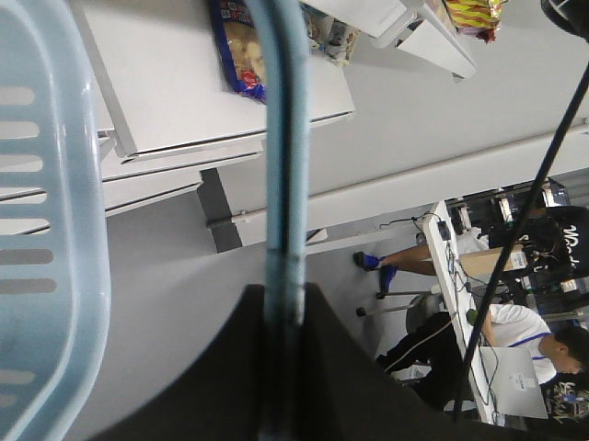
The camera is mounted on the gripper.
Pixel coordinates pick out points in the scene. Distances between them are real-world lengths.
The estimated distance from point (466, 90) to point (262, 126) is 2.4 feet.
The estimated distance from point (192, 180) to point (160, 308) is 1.5 feet.
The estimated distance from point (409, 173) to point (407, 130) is 0.4 feet.
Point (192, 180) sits 5.4 feet from the camera.
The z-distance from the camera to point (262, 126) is 2.6 feet.
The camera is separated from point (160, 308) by 5.3 feet.
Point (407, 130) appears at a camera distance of 4.5 feet.
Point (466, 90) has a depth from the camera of 4.1 feet.
